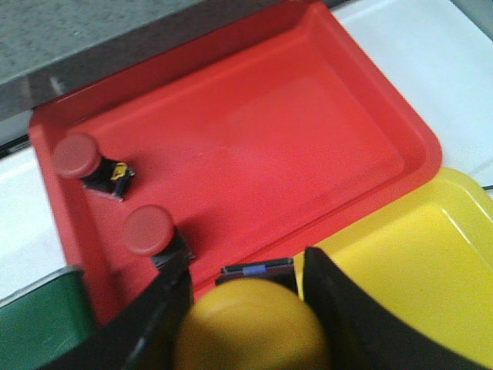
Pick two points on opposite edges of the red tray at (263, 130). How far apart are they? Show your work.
True size ≈ 32.4 cm
Opposite edges: (59, 227), (389, 84)
Size in the image = √((389 - 59)² + (227 - 84)²) = 360 px
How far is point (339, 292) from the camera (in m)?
0.09
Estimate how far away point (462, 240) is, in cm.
32.7
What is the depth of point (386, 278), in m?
0.32
